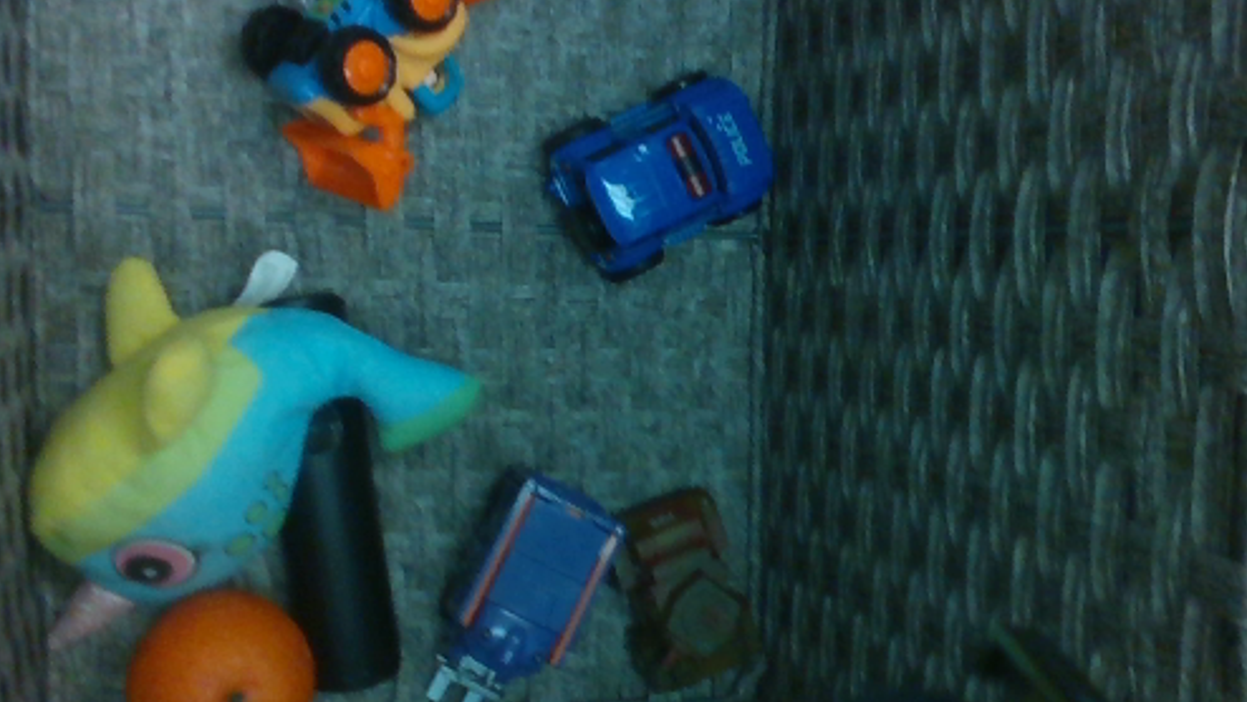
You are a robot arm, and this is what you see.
**If the gripper were lined up over the blue car seen at (655, 170) but meant to reach the plush bird seen at (190, 450), which way should it shift in the image, right or left?**
Left.

**If a printed copy of the photo were rotated by 180 degrees once, where would the plush bird seen at (190, 450) be, left or right?**
Right.

**If this picture were rotated 90 degrees counterclockwise, which of the blue car seen at (655, 170) or the plush bird seen at (190, 450) would be further left?**
The blue car.

